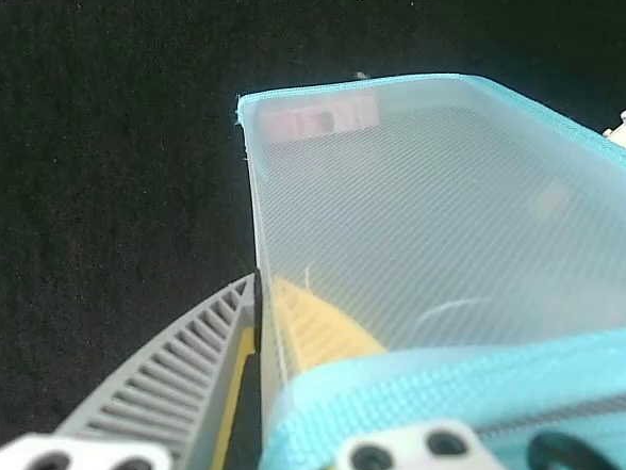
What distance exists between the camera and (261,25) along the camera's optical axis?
235mm

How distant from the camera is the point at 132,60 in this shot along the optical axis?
0.234 meters

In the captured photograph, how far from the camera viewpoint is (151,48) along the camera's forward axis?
23.4cm

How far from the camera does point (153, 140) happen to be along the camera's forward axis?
0.242m

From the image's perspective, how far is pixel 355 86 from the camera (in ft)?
0.778

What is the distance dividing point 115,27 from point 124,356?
0.167m

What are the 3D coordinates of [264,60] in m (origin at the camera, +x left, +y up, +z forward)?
(0.024, 0.087, 0.238)

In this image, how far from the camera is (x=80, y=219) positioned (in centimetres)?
24.7

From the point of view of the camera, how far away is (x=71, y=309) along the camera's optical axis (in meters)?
0.256

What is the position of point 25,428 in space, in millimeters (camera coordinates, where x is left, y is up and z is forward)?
(157, -105, 266)

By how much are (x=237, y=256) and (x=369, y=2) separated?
14.4cm

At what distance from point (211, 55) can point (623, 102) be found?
0.211 metres

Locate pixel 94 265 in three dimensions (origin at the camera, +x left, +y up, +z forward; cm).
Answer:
(11.4, -1.6, 25.3)

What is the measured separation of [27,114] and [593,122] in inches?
11.24

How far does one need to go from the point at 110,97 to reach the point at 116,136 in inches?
0.75

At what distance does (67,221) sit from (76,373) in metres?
0.082

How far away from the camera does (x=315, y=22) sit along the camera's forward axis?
237mm

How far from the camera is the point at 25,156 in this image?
240 mm
